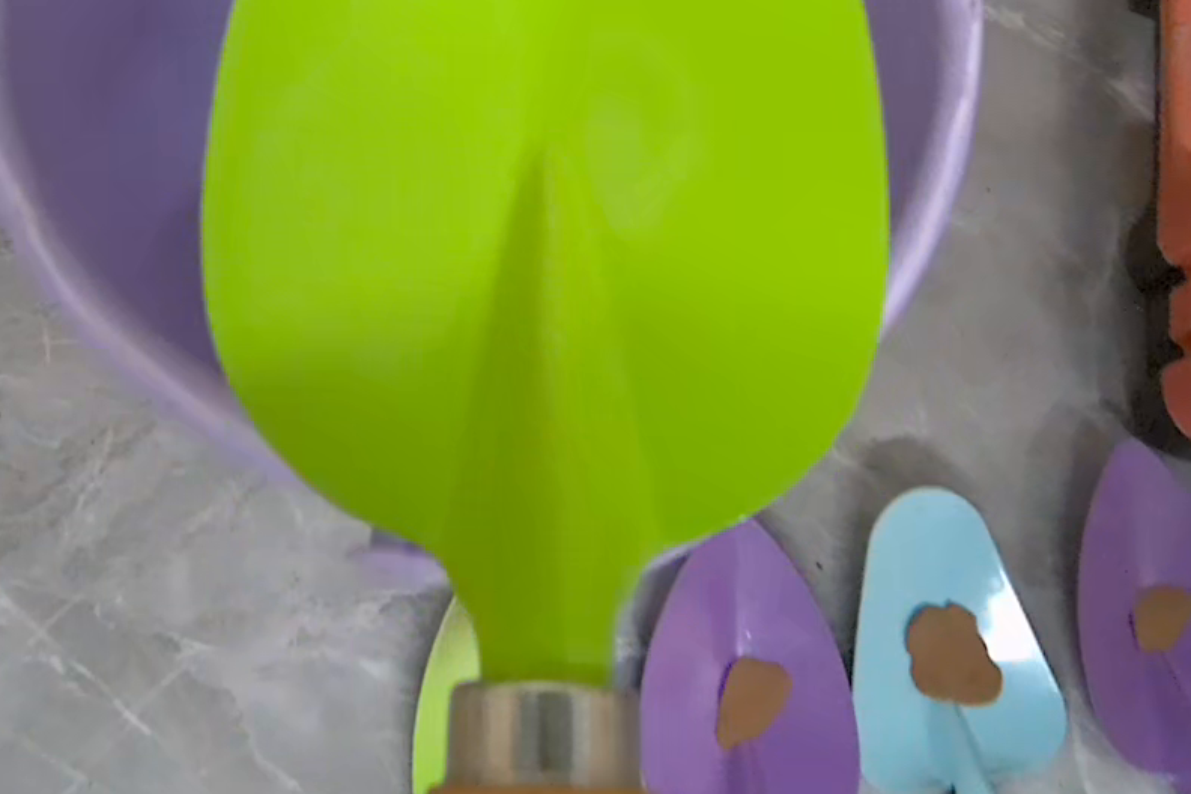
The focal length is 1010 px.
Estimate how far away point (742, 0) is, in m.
0.102
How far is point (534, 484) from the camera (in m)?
0.095
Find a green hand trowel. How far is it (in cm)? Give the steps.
Pixel: (548, 121)
Endpoints: (227, 376), (869, 360)
Size in pixels = sqrt((869 - 227)^2 + (376 - 360)^2) = 642 px
Physical size: about 6.4 cm
Distance from the camera = focal length * physical size / size in pixels = 1010 * 6.4 / 642 = 10.1 cm
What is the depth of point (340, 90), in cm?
9.8
